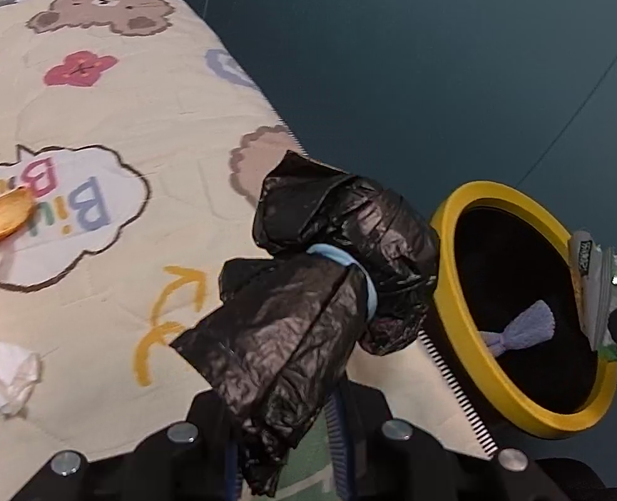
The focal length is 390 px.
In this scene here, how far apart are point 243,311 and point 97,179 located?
0.825 feet

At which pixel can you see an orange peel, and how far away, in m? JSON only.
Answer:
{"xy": [2, 218], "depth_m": 0.220}

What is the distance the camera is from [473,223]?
1.313 ft

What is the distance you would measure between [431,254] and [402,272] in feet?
0.050

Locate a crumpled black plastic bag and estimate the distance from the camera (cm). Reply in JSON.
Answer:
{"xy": [318, 290], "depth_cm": 10.0}

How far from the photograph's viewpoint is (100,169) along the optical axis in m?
0.280

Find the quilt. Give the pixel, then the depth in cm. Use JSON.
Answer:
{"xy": [99, 102], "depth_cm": 32.2}

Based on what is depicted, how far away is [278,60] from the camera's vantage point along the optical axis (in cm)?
106.0

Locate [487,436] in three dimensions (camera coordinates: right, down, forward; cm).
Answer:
(13.4, 13.4, 23.6)

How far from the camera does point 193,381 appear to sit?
0.701ft

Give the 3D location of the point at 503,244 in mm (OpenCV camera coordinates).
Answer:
(240, -9, 430)

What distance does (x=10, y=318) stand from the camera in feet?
0.659

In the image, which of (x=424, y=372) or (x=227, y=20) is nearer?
(x=424, y=372)

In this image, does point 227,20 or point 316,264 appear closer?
point 316,264

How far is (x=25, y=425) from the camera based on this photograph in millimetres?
167

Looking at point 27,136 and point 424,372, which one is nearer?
point 424,372

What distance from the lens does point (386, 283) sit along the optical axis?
0.118 m

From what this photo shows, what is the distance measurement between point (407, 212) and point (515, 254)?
379mm

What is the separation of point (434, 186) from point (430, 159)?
52mm

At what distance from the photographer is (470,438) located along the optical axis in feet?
0.765
